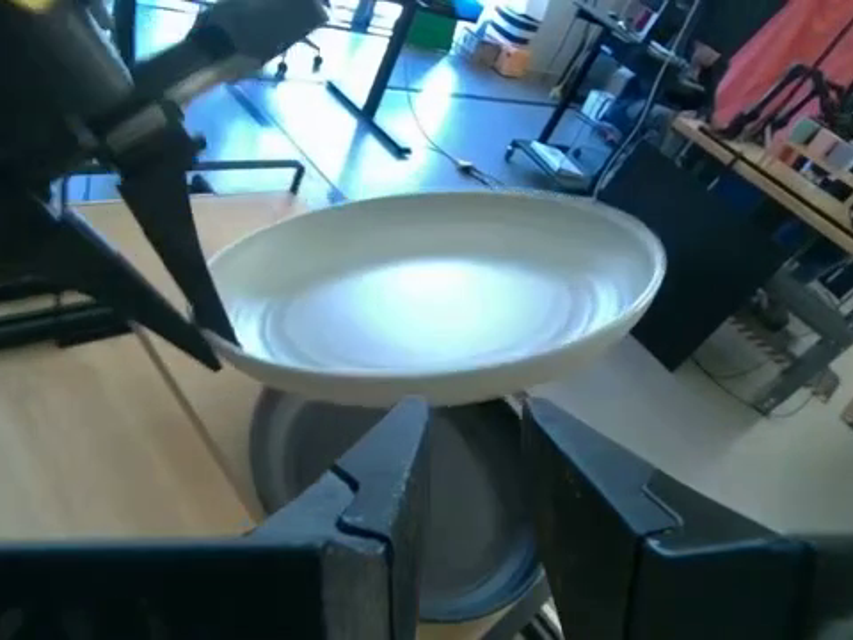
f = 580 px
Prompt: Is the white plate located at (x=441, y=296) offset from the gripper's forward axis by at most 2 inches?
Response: yes

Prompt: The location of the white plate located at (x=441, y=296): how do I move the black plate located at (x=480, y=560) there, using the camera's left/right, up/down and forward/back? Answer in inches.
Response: 1.0 inches to the left; 6.1 inches up; 3.1 inches back

